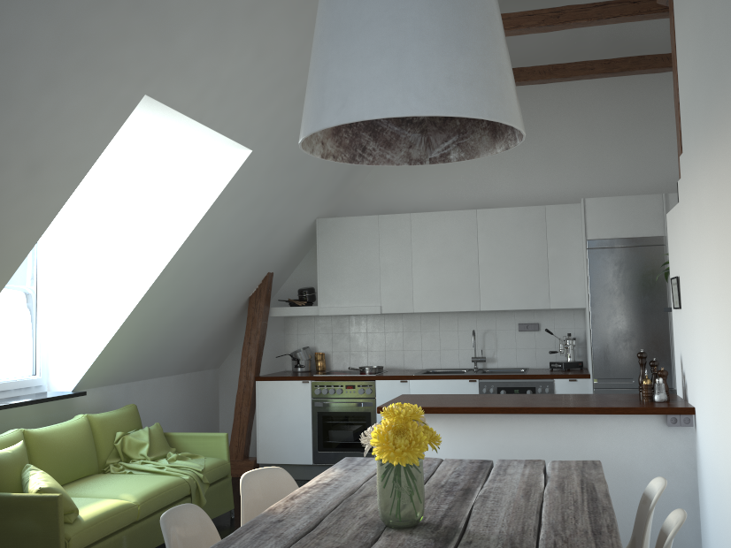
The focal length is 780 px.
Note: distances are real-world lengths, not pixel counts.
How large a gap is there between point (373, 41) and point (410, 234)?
16.4 ft

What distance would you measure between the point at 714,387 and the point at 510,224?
11.7 feet

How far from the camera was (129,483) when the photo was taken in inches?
190

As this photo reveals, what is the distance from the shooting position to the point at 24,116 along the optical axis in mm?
3400

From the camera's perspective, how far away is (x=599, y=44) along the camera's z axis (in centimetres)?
724

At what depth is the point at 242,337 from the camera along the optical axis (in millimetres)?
7948

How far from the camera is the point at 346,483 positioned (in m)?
3.04

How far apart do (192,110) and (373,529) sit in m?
2.85

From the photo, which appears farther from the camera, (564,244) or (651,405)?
(564,244)

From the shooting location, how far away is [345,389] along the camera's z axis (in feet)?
22.7

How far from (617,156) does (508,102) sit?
5322 millimetres

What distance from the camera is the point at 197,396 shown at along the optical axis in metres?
7.54

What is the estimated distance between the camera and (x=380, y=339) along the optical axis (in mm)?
7613

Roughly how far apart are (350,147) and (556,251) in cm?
445

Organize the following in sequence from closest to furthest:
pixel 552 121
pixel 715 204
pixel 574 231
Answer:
pixel 715 204
pixel 574 231
pixel 552 121

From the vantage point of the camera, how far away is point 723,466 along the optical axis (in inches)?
133

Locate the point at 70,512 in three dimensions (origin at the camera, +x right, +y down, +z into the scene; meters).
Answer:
(-1.49, 1.20, 4.01)

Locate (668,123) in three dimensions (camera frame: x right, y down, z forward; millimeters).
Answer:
(2745, -1366, 7062)

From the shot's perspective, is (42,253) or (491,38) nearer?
(491,38)

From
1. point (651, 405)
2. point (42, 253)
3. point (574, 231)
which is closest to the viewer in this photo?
point (651, 405)

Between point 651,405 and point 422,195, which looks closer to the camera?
point 651,405

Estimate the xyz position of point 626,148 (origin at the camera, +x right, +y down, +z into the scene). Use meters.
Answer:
(2.38, -1.15, 7.14)

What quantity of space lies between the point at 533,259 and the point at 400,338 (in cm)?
153
